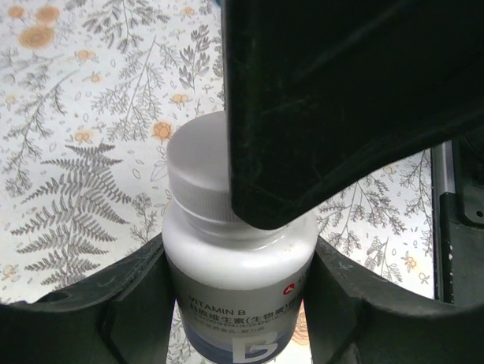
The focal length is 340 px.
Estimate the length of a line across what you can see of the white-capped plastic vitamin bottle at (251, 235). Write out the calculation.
Physical size ≈ 4.7 cm
Opposite edges: (166, 255), (315, 220)
Size in the image = √((315 - 166)² + (255 - 220)²) = 153 px
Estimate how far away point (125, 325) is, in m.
0.079
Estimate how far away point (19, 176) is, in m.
0.321
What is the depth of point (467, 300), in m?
0.290
